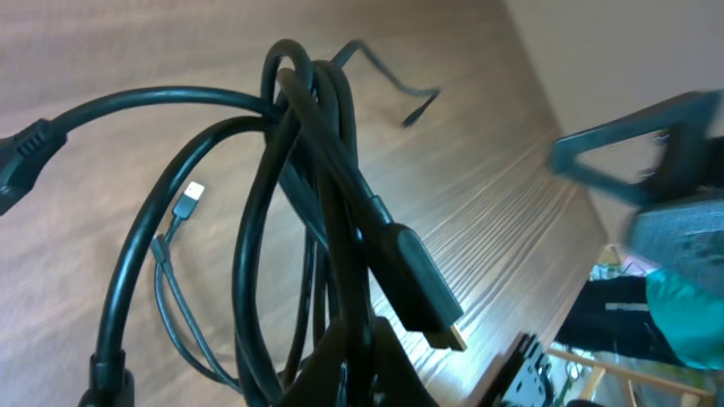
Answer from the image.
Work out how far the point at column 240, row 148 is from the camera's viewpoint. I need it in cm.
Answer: Roughly 35.7 cm.
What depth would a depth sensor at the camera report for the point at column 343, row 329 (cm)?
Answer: It's roughly 8.0 cm from the lens.
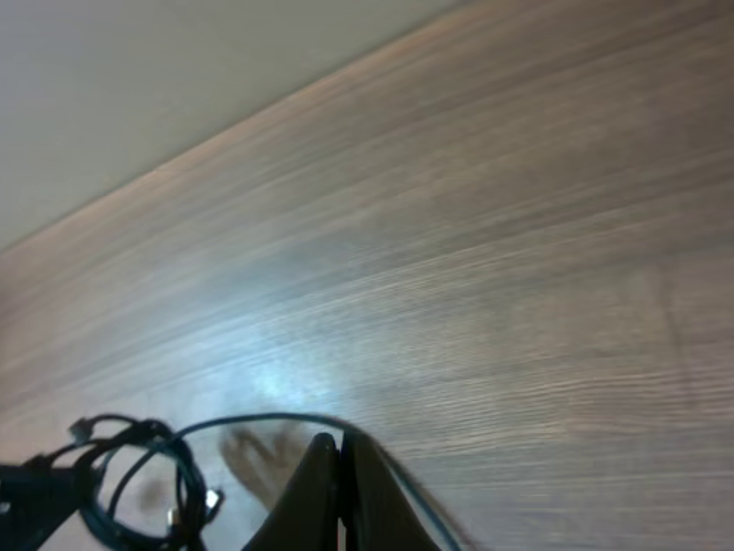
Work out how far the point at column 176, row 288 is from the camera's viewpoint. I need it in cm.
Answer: Roughly 54.1 cm.
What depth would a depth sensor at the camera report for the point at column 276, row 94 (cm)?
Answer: It's roughly 53.6 cm from the lens.
